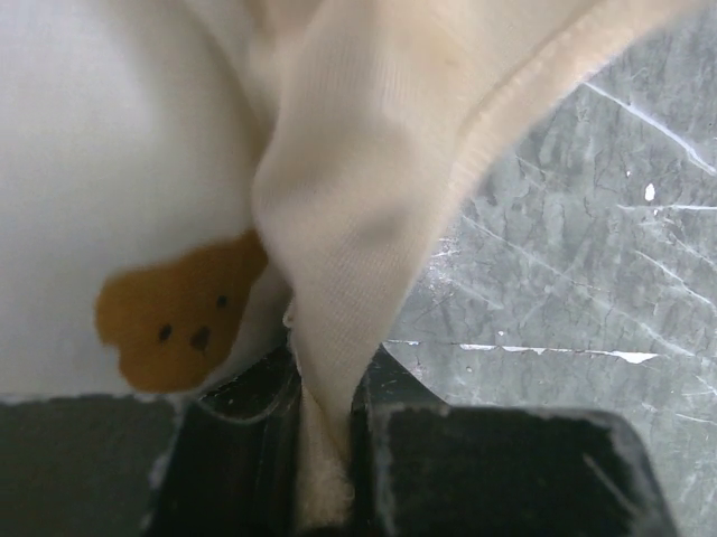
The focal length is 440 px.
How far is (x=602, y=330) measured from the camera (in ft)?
0.74

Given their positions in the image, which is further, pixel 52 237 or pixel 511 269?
pixel 511 269

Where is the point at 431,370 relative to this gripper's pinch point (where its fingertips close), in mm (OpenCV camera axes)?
(44, 33, 75)

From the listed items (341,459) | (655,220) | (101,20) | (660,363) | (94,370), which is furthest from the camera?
(660,363)

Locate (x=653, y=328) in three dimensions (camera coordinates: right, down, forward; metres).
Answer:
(0.156, 0.030, 0.229)

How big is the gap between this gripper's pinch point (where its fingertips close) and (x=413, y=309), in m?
0.07

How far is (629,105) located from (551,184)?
47 millimetres

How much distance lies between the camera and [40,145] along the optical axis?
0.540ft

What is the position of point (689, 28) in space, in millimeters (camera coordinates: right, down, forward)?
(143, -105, 187)

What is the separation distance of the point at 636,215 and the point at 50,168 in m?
0.26

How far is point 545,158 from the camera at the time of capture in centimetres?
19.8

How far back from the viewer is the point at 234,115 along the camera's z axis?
6.69 inches

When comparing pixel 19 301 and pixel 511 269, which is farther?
pixel 511 269

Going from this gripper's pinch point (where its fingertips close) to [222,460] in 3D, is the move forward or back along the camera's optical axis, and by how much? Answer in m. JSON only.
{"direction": "back", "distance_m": 0.094}

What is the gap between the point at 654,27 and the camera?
18.5 cm

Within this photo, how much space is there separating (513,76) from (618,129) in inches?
2.64

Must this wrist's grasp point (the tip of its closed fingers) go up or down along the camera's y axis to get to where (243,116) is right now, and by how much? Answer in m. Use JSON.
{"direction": "up", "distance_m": 0.078}

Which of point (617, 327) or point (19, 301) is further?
point (617, 327)

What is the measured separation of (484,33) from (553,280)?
120 millimetres

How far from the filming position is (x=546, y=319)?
0.22 metres

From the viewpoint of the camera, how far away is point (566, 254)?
0.21 m

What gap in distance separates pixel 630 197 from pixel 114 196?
22.9 centimetres

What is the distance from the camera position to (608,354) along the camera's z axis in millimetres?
231

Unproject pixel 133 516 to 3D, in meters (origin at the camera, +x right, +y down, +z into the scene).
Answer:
(-0.021, 0.023, 0.041)

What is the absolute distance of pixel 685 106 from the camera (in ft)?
0.65

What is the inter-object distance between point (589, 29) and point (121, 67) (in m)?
0.18

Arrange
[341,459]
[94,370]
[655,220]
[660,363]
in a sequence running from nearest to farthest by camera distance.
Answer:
[341,459] → [94,370] → [655,220] → [660,363]
